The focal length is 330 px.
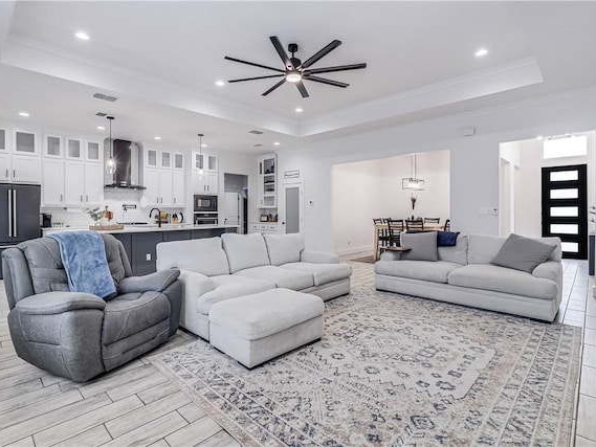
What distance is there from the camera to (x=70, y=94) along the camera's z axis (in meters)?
4.53

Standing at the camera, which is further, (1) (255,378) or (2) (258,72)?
(2) (258,72)

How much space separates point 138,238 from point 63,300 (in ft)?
12.8

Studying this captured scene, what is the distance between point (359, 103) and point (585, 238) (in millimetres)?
6531

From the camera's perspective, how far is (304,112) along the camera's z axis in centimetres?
657

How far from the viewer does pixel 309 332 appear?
2936 millimetres

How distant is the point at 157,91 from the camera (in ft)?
15.9

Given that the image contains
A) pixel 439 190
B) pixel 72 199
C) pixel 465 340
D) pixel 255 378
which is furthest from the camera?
pixel 439 190

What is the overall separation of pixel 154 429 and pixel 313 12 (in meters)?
3.65

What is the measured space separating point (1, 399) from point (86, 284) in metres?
0.89

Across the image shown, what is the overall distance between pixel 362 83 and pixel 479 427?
4582 mm

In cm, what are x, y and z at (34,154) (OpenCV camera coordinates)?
(-496, -130, 617)

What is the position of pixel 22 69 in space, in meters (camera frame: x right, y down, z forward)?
(-3.16, -1.76, 3.76)

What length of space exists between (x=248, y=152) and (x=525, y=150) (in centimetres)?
739

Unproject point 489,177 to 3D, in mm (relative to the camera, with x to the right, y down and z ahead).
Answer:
(3177, -763, 5476)

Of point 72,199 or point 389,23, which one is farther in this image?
point 72,199

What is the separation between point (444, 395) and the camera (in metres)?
2.17

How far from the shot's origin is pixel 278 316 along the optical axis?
2.63 metres

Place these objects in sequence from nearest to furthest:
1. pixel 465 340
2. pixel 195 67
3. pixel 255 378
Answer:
pixel 255 378, pixel 465 340, pixel 195 67

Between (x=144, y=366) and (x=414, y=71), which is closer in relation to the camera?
(x=144, y=366)

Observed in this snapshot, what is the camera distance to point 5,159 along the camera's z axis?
19.3ft

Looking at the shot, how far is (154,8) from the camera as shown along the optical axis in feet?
10.4

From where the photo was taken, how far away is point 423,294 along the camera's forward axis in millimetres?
4484
